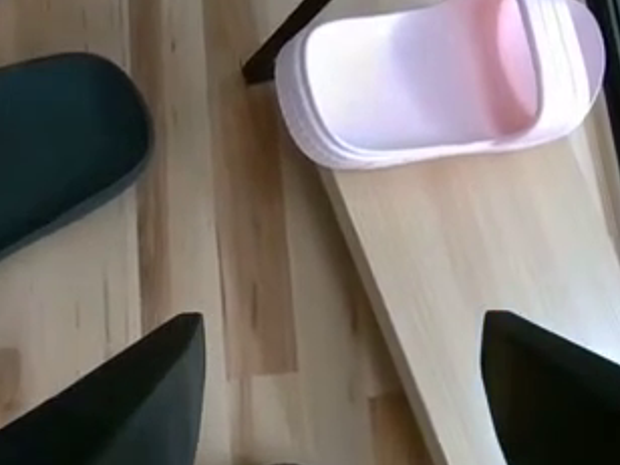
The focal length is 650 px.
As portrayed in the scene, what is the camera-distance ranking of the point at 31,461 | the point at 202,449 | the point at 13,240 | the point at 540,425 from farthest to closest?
1. the point at 202,449
2. the point at 13,240
3. the point at 540,425
4. the point at 31,461

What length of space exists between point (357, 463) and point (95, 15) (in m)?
0.290

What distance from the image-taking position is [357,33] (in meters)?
0.343

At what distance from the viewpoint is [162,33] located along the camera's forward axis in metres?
0.372

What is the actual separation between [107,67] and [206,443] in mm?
195

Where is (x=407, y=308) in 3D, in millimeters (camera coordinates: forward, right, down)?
(359, 53, 42)

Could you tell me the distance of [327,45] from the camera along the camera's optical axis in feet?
1.072

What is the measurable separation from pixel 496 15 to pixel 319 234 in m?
0.161

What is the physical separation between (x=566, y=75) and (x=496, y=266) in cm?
11.8

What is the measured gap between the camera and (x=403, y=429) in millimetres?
393

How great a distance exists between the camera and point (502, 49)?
14.76 inches

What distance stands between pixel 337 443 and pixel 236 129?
0.618 feet

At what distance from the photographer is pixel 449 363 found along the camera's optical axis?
14.33 inches

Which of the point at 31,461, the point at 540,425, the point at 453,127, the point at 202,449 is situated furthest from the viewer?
the point at 453,127

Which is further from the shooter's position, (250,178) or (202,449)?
(250,178)

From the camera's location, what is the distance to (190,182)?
1.180 feet

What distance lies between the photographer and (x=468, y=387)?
1.203 ft

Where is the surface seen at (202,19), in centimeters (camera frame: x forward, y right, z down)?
(38.7, -6.4, -12.7)

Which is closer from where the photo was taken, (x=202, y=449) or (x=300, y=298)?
(x=202, y=449)

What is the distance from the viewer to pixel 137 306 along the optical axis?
1.085 feet

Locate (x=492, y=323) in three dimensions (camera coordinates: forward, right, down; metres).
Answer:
(0.103, 0.028, 0.014)

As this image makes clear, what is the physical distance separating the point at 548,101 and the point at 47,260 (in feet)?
0.906

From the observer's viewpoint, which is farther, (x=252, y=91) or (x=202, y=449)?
(x=252, y=91)
